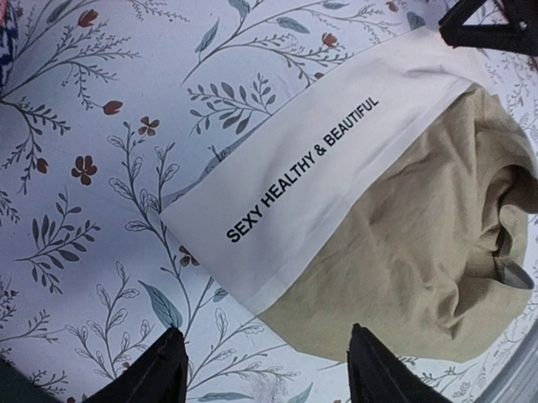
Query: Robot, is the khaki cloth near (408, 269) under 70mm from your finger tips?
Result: no
